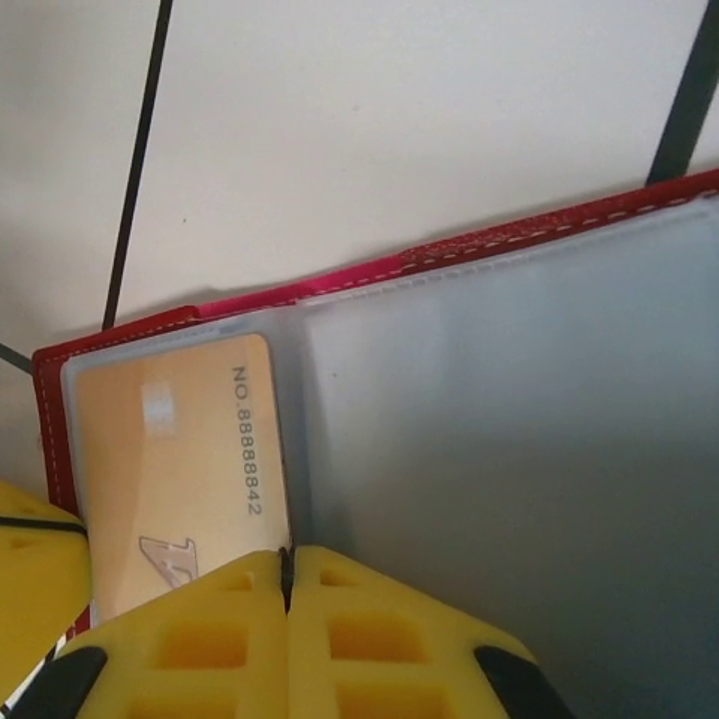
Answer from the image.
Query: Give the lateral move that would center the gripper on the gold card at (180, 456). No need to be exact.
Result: Roughly 2 centimeters to the left.
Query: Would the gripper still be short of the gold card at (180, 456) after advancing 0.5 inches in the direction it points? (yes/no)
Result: yes
